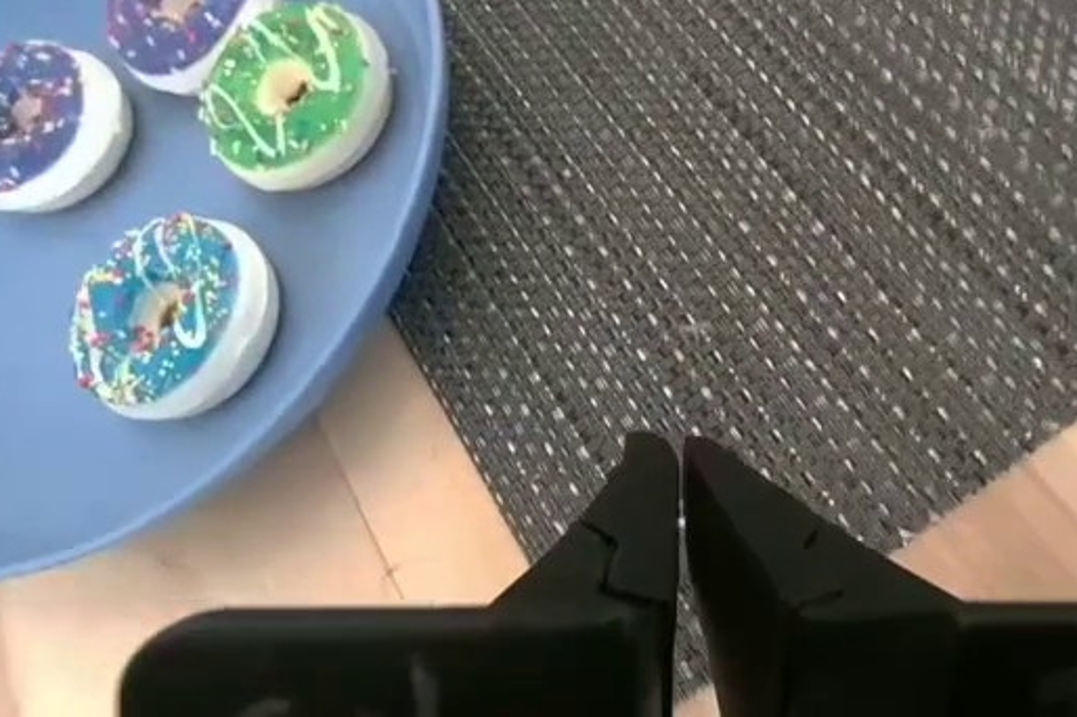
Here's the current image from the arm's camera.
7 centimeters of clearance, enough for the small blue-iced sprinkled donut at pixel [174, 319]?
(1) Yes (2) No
(1) Yes
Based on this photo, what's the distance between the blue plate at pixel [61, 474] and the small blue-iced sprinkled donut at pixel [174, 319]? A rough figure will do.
5 centimeters
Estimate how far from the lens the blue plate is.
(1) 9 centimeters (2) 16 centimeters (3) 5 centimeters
(2) 16 centimeters
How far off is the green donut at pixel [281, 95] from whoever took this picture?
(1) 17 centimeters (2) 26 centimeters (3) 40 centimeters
(1) 17 centimeters
